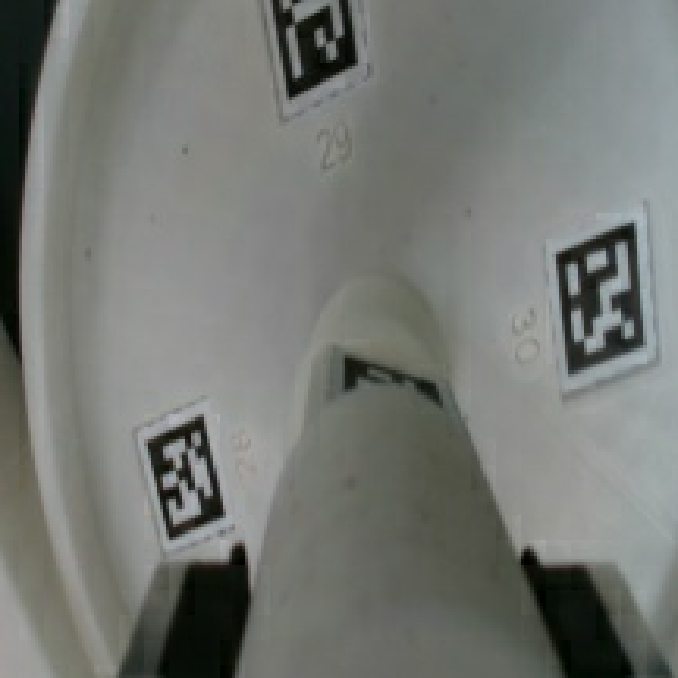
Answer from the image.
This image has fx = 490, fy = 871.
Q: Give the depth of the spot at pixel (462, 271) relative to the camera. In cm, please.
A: It's about 13.2 centimeters away.
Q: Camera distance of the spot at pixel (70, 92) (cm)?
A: Depth: 12.8 centimeters.
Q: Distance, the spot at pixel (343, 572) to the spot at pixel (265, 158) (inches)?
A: Straight line: 3.4 inches.
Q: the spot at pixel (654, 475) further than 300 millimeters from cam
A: No
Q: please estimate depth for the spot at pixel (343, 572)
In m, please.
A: Its depth is about 0.064 meters.
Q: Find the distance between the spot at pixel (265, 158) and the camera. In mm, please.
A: Its depth is about 134 millimeters.
